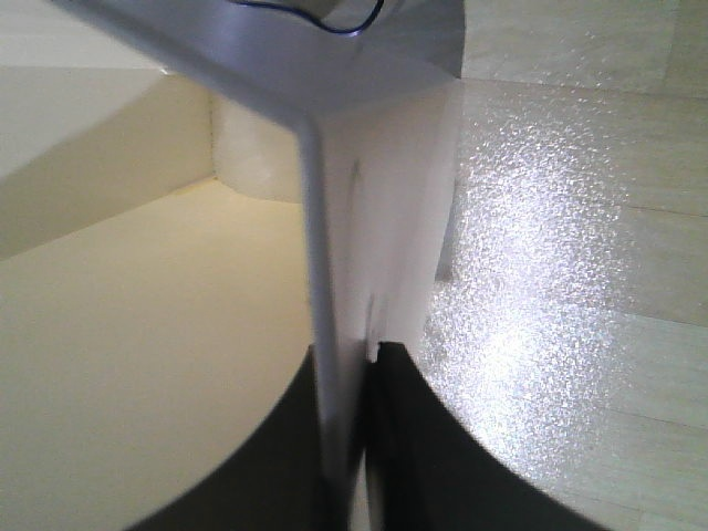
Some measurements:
Operator: What's the depth to the thin bin wall at (382, 210) (meters)? Tell me briefly.
Robot: Somewhere near 0.127m.
Operator: From where this photo was taken, how far away is pixel (686, 439) (meters)? Tell me briefly.
Robot: 0.671m.
Operator: Tell me how far into the scene pixel (572, 85) sits, measured from the camera. Report lengths in meters. Tell me briefly.
Robot: Approximately 0.642m.
Operator: Give me the direct distance from the thin bin wall at (382, 210) to pixel (306, 90). Report lengths in meters. Tell me briefly.
Robot: Somewhere around 0.041m.
Operator: How far does pixel (663, 221) lie from the point of view of this shot (meters)? Tell me briefly.
Robot: Estimated at 0.640m.
